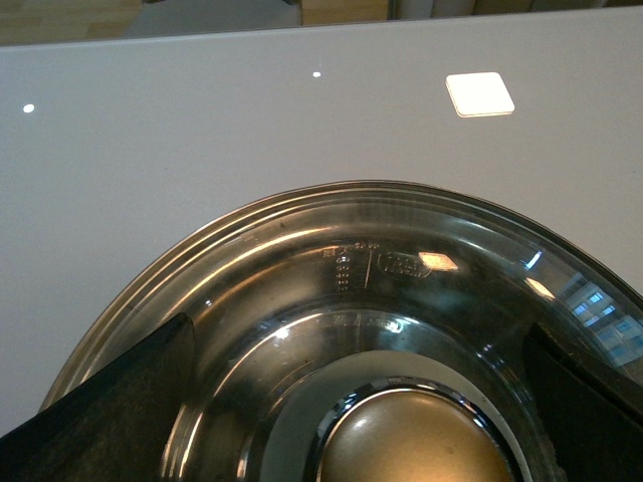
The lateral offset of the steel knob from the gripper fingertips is nine millimetres right.
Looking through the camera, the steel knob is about seventy-nine millimetres away.
